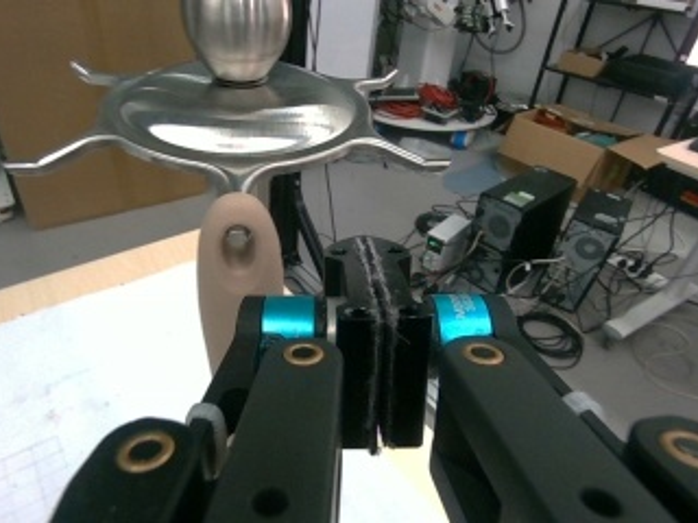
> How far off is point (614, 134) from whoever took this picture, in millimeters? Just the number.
2369
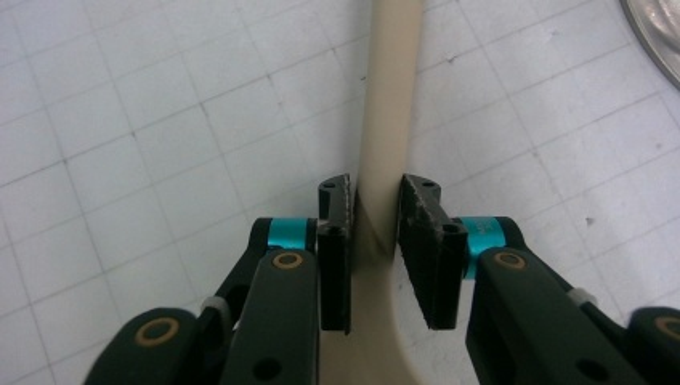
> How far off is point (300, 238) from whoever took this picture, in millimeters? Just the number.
74
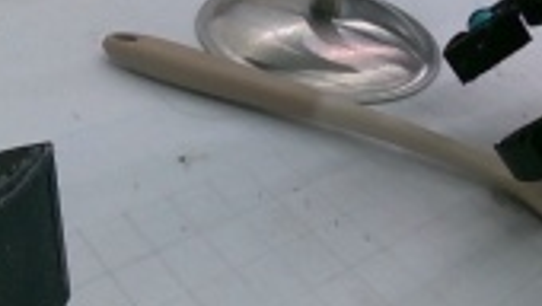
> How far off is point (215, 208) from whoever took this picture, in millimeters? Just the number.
293
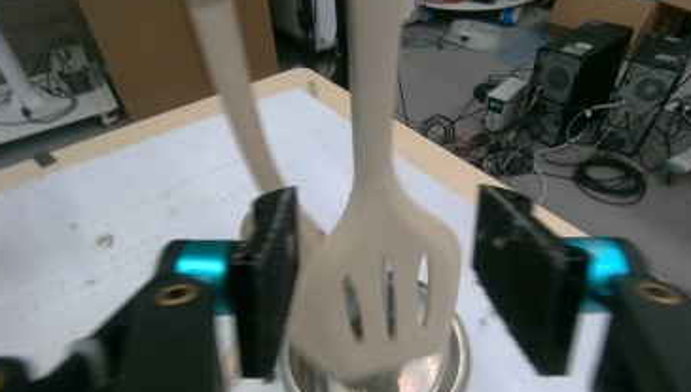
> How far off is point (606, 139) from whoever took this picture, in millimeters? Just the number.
1496
